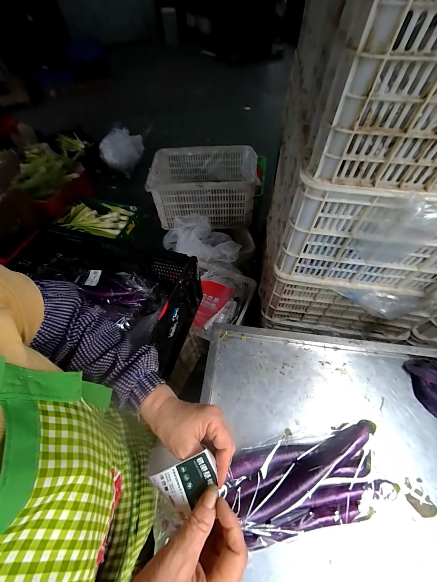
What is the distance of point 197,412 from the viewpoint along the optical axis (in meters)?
0.292

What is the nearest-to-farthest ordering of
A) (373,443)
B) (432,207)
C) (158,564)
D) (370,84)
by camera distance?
(158,564), (370,84), (373,443), (432,207)

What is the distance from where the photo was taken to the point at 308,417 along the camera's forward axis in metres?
0.457

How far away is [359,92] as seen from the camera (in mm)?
365

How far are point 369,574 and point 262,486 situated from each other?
19.1 cm

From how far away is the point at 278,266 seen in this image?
2.517ft

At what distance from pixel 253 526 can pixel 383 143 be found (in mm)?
665

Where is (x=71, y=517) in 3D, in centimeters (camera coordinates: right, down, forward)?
(-10.1, 15.7, 15.9)

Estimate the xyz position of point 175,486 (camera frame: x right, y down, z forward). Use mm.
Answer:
(-49, 224, 264)

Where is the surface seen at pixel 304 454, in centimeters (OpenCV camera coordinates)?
(14.8, 28.1, 39.6)

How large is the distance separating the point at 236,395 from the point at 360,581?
1.020 feet

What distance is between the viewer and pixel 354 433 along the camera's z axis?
403 mm

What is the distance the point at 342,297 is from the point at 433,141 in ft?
1.676

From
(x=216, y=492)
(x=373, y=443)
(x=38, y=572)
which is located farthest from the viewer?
(x=373, y=443)

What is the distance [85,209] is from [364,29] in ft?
6.953

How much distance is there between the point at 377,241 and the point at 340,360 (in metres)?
0.316

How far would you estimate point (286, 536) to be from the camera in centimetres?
34.7

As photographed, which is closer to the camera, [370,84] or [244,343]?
[370,84]

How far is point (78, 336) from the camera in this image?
32.3cm

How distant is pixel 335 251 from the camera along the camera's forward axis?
63.6cm

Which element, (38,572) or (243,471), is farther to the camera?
(243,471)

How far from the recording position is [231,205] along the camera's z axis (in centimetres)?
144.5

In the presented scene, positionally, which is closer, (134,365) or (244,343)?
(134,365)
